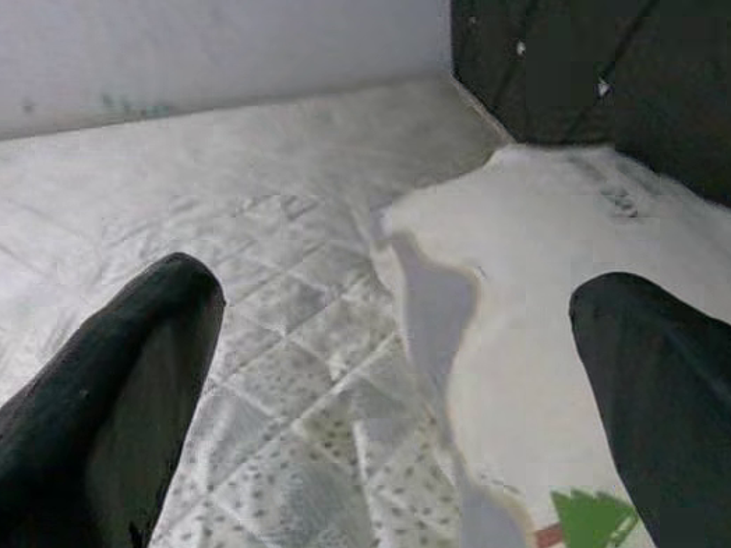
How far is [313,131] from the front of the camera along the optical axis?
1.153m

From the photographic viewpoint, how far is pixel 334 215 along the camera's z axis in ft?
2.873

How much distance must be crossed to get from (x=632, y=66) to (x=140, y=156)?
90.8cm

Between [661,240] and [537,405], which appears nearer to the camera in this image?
[537,405]

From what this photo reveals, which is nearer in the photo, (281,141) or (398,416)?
(398,416)

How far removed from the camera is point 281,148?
1.100 meters

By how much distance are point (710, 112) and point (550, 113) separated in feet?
1.110

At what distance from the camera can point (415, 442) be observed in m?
0.534

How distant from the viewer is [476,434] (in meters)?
0.402

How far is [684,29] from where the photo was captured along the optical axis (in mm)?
554

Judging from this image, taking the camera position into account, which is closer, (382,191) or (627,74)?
(627,74)

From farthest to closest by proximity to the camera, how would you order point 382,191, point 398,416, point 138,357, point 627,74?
point 382,191, point 627,74, point 398,416, point 138,357

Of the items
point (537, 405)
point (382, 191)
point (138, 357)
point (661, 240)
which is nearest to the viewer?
point (138, 357)

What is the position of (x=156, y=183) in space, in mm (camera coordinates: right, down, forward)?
(-384, -167, 1034)

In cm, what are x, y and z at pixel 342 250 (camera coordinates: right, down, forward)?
(-3.3, -3.3, 79.5)

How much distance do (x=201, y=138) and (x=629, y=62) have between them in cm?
84.1

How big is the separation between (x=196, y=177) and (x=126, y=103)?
0.452 meters

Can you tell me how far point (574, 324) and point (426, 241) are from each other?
1.535 ft

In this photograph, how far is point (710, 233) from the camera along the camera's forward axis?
1.500ft

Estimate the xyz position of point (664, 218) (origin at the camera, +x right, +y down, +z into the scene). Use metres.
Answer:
(0.245, -0.046, 0.474)

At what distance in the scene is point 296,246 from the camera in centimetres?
81.6

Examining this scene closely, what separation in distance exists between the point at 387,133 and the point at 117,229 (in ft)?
1.719

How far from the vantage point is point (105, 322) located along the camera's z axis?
0.245 ft
